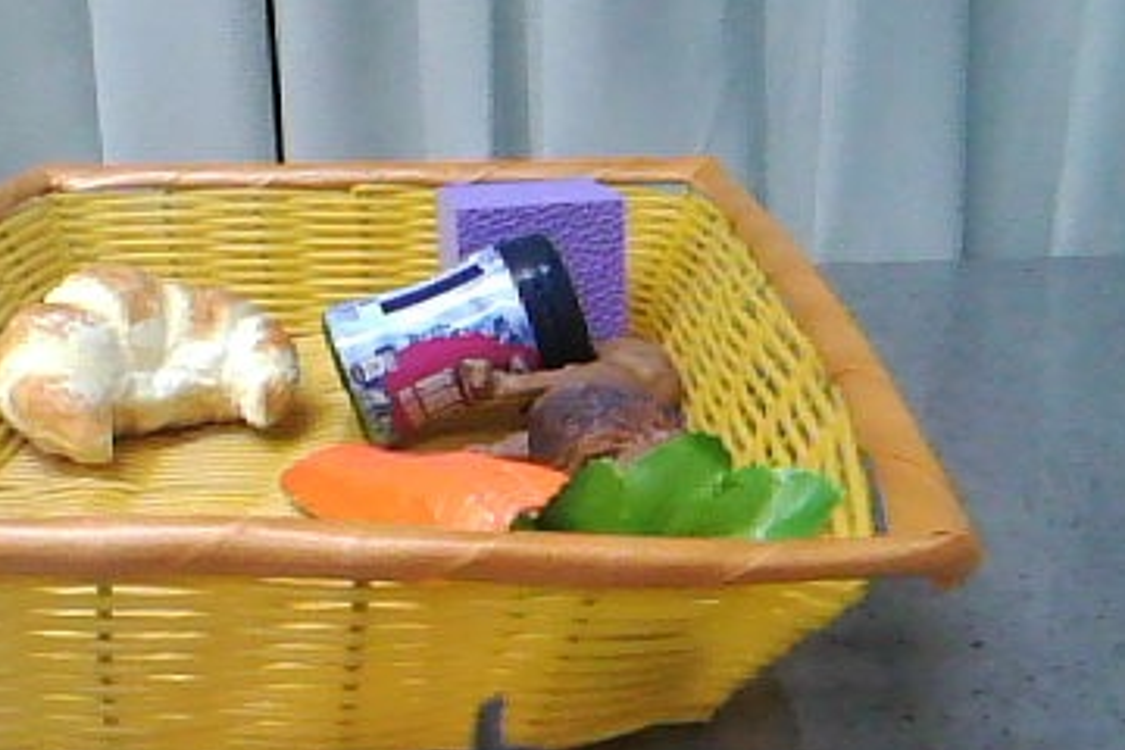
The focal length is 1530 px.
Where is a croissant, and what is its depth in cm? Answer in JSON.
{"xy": [142, 351], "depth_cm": 49.8}
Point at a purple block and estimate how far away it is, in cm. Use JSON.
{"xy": [592, 245], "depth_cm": 52.6}
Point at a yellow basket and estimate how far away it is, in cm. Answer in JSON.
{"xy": [192, 635], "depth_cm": 27.5}
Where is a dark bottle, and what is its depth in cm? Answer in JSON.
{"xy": [464, 332], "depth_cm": 47.5}
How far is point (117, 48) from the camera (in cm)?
73.5
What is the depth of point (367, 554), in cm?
25.9
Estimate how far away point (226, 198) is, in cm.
61.0
